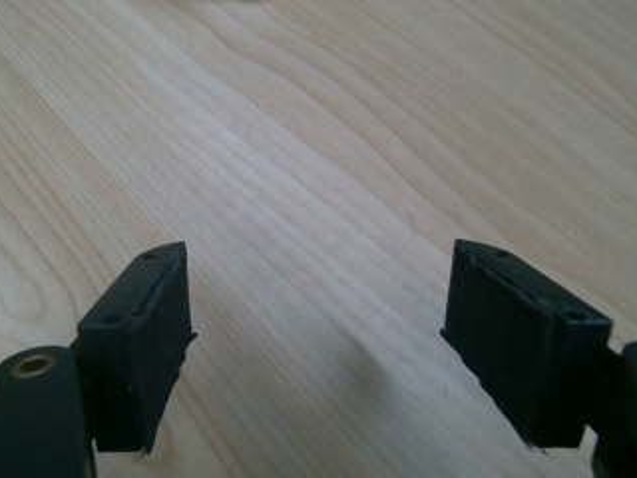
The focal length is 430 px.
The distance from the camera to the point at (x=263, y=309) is 12.5 cm.
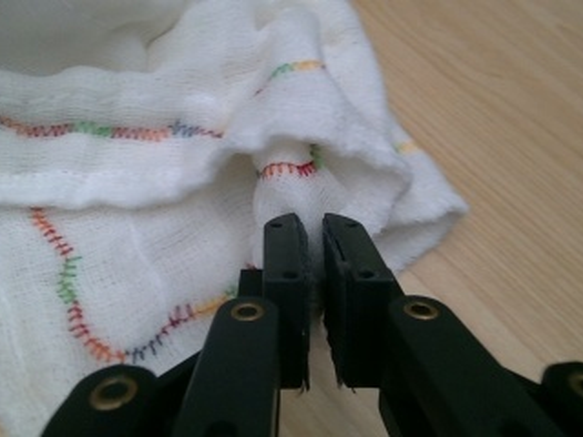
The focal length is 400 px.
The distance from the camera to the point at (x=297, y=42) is 12.4 cm.
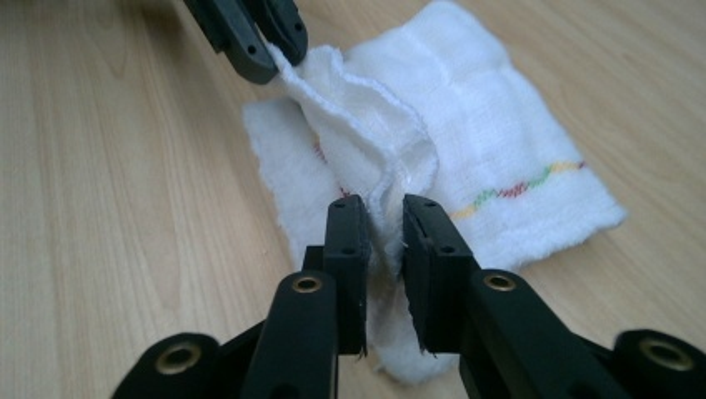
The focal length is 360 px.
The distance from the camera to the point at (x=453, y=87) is 14.8 cm.
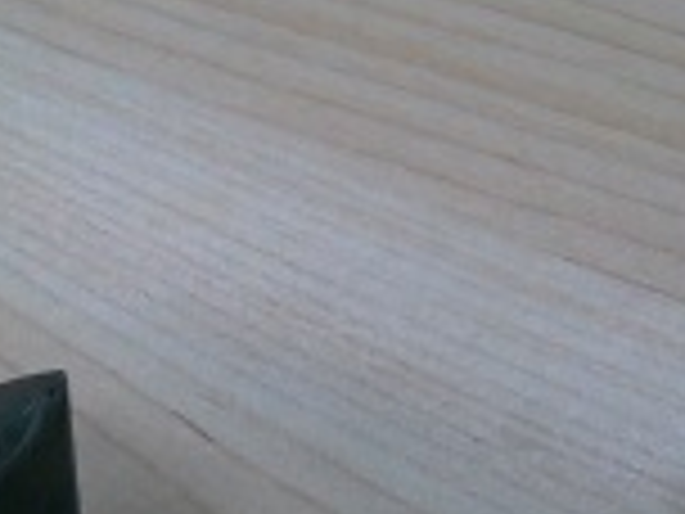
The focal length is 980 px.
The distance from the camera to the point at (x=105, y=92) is 14.3 cm.
